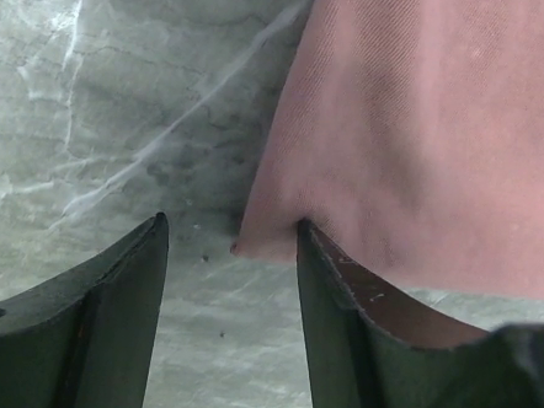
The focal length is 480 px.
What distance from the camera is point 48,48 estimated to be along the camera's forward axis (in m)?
0.114

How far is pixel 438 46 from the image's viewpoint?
125 mm

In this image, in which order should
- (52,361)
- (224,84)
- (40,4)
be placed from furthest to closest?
1. (224,84)
2. (40,4)
3. (52,361)

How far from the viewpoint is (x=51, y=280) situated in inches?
3.68

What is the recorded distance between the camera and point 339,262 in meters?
0.110

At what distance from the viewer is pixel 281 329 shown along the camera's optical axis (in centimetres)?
20.0

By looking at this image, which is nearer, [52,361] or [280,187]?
[52,361]

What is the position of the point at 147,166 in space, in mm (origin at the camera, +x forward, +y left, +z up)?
(140, 37, 11)

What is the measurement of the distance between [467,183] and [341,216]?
0.041 meters

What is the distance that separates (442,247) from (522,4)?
0.082 m

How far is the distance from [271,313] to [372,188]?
7.0 centimetres

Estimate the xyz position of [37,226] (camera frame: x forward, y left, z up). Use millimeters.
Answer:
(148, 74, -7)

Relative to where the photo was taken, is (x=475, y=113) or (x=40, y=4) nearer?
(x=40, y=4)

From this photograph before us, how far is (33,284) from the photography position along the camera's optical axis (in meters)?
0.164

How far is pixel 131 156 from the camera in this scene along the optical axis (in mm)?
137

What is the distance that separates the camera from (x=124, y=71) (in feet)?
0.396

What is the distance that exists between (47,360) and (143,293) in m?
0.051

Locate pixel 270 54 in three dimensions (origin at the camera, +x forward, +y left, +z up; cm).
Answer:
(12.4, 0.1, 3.9)

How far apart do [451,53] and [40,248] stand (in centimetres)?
13.7

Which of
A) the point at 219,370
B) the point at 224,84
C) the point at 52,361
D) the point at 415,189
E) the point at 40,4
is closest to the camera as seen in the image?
the point at 52,361

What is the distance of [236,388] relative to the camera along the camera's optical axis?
22.3 cm

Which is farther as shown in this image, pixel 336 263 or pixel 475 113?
pixel 475 113

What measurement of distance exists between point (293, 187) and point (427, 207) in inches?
1.81
